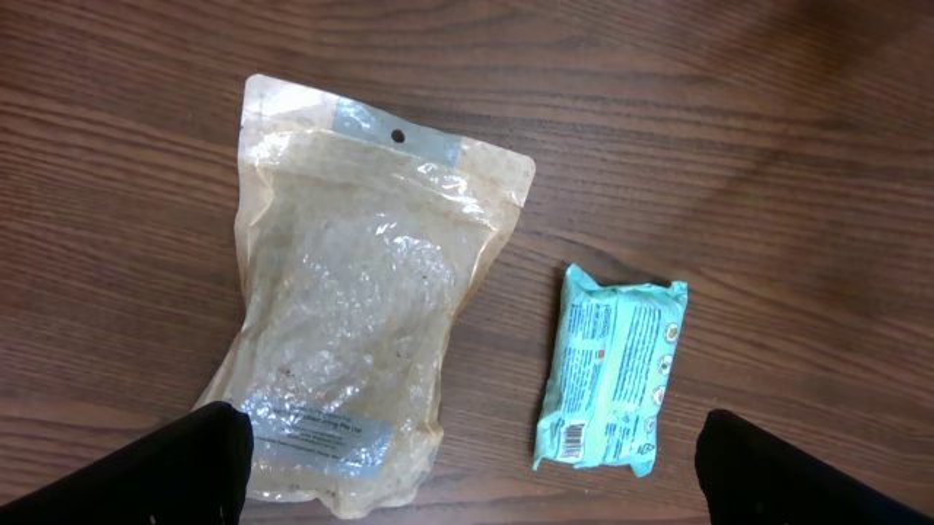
right or left: to end up in the horizontal centre of the frame, which way does the teal packet move?
Left.
Is the end effector's horizontal position to the left of the small barcode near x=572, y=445? (Y/N)
Y.
Which way in the image should the gripper move, vertically, to close in on the small barcode? Reply with up or down.
Down.
In the image, going from the teal packet to the small barcode, is the direction up or down?
Down.
